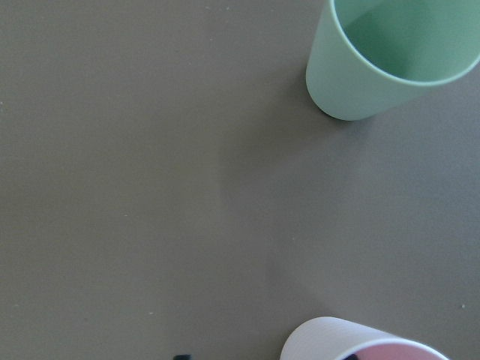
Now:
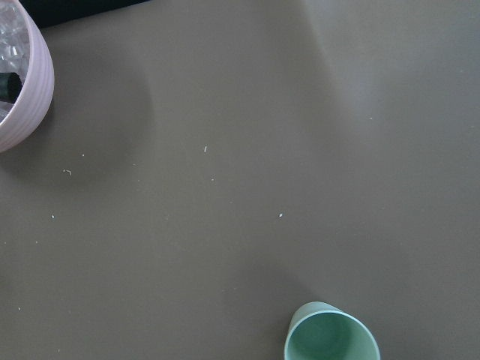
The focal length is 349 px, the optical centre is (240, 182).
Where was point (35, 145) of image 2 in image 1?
out of view
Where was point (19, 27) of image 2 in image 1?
out of view
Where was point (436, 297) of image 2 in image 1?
out of view
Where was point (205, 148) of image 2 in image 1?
out of view
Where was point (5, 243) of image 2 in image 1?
out of view
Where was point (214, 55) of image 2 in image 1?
out of view
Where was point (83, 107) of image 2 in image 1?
out of view
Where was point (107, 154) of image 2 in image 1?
out of view
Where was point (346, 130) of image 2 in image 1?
out of view
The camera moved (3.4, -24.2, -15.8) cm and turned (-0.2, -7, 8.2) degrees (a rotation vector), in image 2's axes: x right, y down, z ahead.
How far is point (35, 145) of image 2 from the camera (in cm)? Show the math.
Match in image 1: out of view, so can't triangulate
Depth ≈ 43.2 cm
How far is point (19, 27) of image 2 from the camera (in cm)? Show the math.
Match in image 1: out of view, so can't triangulate
Depth ≈ 40.1 cm
